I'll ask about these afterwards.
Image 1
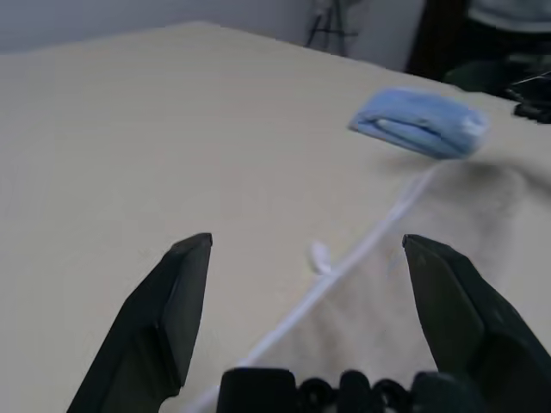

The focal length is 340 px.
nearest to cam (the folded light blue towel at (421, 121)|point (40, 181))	point (40, 181)
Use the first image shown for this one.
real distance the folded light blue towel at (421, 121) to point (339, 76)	266 mm
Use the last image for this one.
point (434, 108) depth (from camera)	505 mm
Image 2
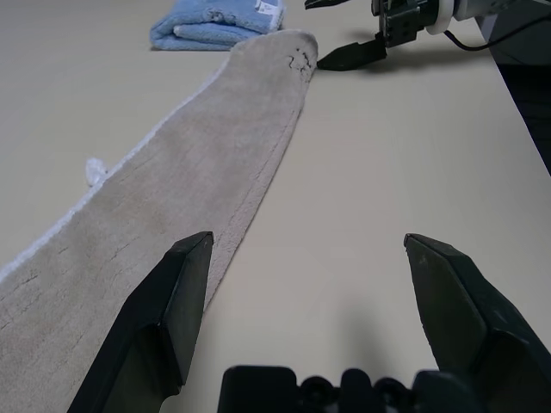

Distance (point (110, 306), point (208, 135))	154 mm
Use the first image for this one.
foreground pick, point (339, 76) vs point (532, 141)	point (532, 141)
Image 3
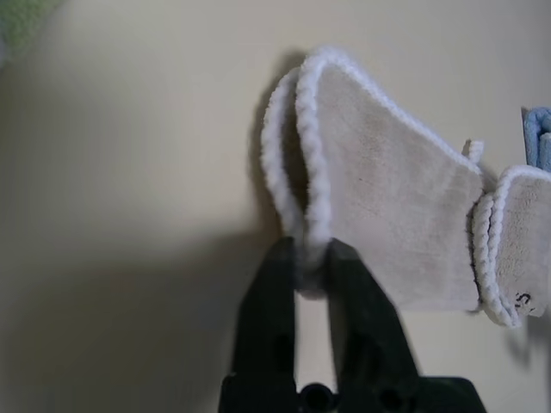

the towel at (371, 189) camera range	179 mm
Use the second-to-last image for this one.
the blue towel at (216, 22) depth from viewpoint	465 mm
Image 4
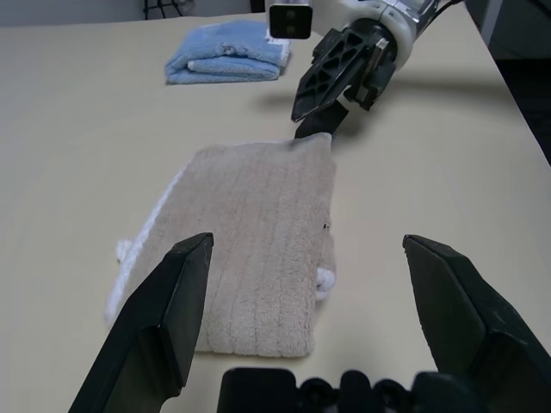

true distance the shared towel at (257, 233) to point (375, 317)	95 mm
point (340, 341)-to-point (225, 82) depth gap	271 mm
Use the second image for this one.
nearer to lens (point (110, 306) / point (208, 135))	point (110, 306)
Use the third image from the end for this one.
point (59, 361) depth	162 mm
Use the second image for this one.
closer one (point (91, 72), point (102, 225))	point (102, 225)
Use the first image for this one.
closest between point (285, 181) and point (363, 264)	point (363, 264)
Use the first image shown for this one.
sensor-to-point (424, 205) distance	392 mm
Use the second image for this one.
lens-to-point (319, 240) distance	214 mm
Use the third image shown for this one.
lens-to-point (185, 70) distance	137 mm
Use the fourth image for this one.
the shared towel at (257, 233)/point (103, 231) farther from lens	point (103, 231)
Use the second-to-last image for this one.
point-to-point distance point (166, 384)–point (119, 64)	120 mm
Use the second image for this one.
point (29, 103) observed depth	375 mm
